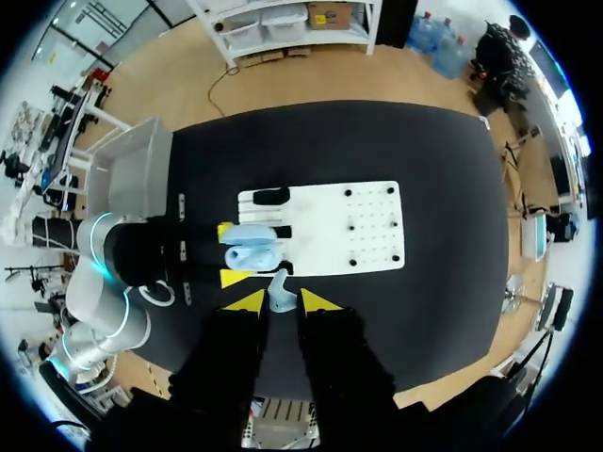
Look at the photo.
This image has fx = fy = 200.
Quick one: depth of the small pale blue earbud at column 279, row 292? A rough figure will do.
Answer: about 11 centimeters
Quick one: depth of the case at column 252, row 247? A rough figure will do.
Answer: about 17 centimeters
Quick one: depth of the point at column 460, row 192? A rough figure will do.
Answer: about 30 centimeters
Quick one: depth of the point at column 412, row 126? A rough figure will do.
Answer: about 33 centimeters
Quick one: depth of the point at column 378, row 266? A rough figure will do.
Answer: about 32 centimeters
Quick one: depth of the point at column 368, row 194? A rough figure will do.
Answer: about 33 centimeters
